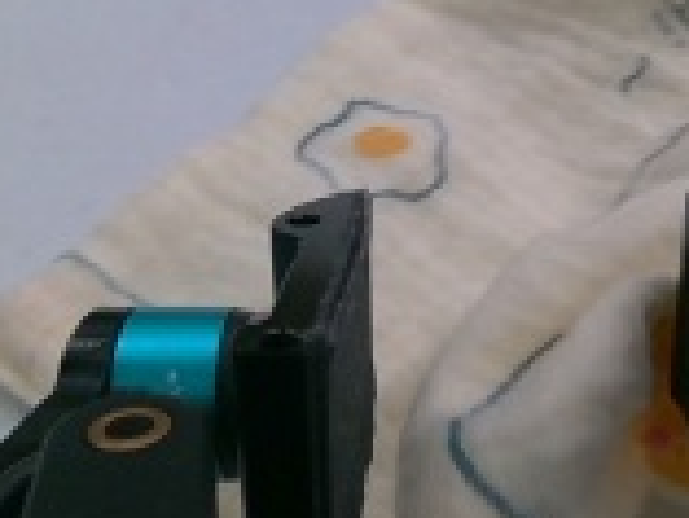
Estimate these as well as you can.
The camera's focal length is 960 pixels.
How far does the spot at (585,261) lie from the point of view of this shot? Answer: That's 4.3in.
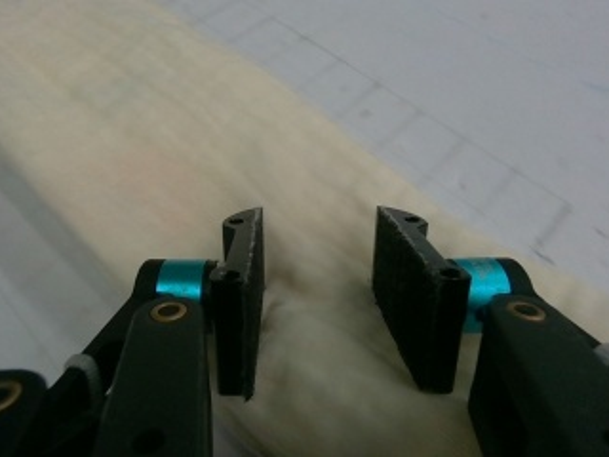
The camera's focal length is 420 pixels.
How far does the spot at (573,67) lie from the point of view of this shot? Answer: That's 7.0in.
